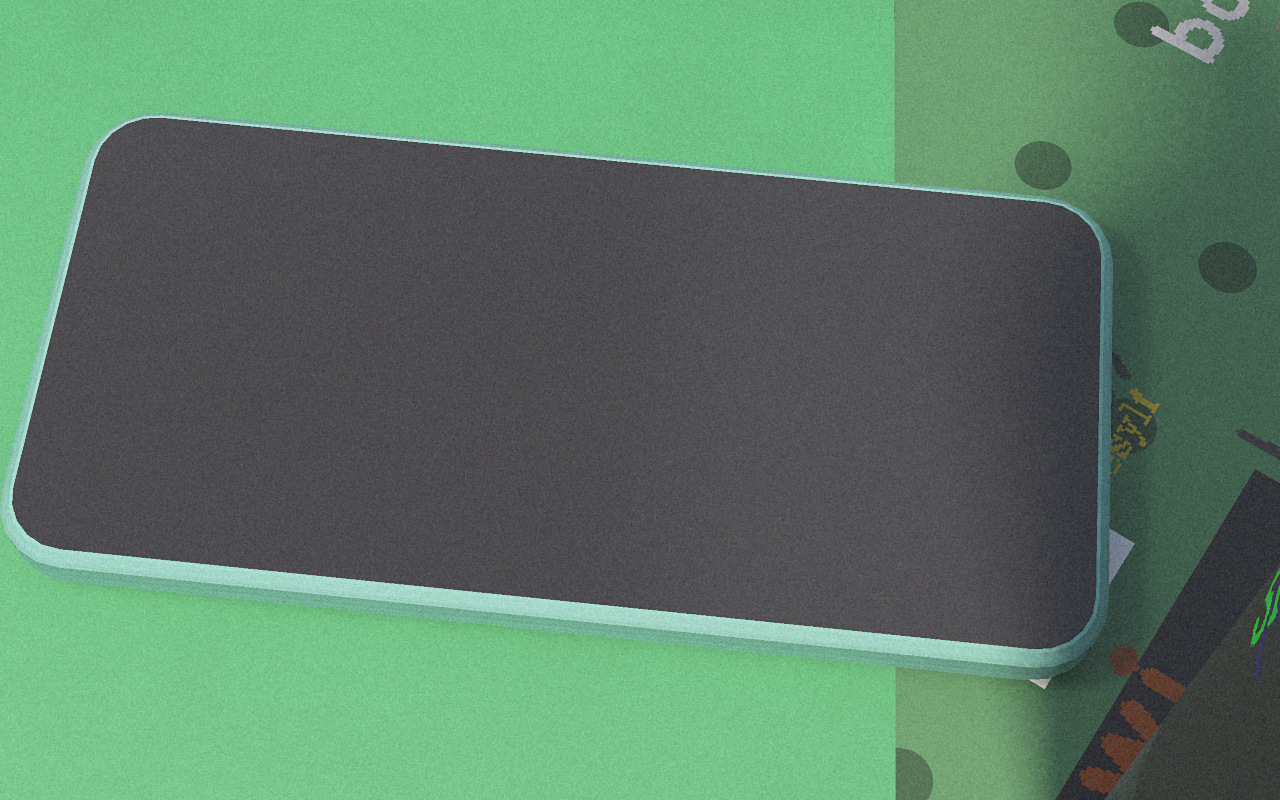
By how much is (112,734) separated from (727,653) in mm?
81

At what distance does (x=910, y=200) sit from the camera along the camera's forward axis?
313 mm

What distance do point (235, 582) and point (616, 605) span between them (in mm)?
50

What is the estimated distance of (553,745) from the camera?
286 mm

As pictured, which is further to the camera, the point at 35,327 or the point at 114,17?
the point at 114,17

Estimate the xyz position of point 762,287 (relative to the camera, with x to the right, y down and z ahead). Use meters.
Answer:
(0.017, -0.016, 0.307)

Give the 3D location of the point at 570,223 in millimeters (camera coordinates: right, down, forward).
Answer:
(-10, -25, 311)

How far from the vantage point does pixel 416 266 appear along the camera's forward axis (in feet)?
1.009

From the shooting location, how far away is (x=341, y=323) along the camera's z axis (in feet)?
0.995

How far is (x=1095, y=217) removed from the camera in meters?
0.322

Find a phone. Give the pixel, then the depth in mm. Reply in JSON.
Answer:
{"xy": [576, 396], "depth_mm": 299}

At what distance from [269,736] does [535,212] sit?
82mm

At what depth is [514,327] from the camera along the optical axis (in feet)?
0.995

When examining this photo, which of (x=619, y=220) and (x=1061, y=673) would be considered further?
(x=619, y=220)

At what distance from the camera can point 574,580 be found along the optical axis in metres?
0.287

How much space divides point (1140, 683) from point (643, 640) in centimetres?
6.6

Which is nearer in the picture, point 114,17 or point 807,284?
point 807,284

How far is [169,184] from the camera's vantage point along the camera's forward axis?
31.3 cm
